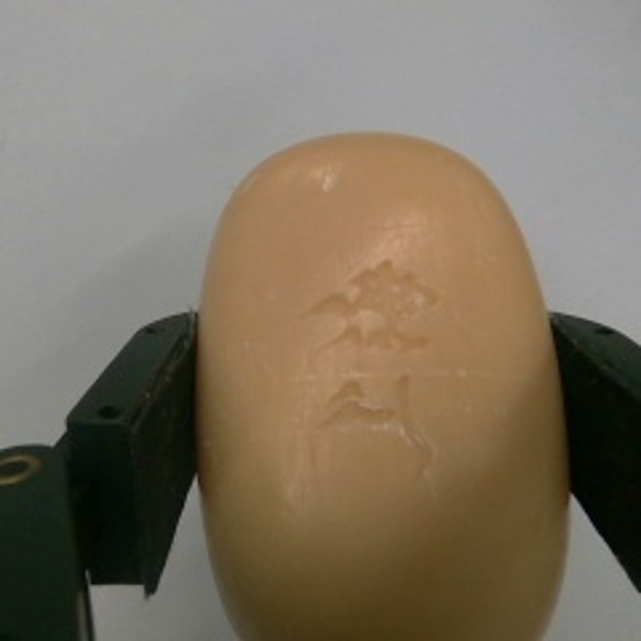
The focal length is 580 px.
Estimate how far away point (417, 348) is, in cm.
7.8
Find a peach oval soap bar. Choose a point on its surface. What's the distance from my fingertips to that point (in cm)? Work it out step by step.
Where the fingertips would meet: at (359, 359), depth ~ 11.4 cm
Peach oval soap bar: at (383, 431), depth ~ 7.4 cm
Ahead = object depth - fingertip depth = 7.4 - 11.4 = -4.0 cm
Right of the fingertips ~ 0.0 cm
Down from the fingertips ~ 0.7 cm
Distance = sqrt(ahead**2 + right**2 + down**2) = sqrt((-4.0)**2 + 0.0**2 + 0.7**2) = 4.1 cm
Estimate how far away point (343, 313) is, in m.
0.079
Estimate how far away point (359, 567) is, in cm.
7.1
